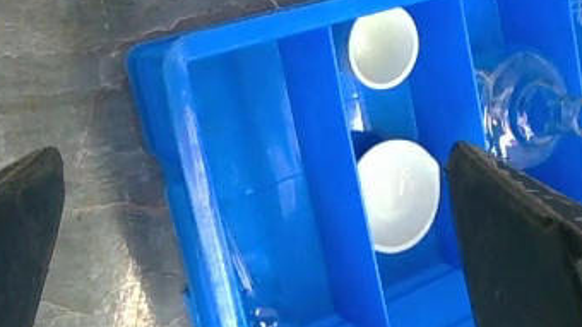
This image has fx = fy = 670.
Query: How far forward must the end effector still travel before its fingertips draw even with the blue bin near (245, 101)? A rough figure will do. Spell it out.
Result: One hundred forty-four millimetres
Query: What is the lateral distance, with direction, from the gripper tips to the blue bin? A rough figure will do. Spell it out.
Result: Seven millimetres to the left
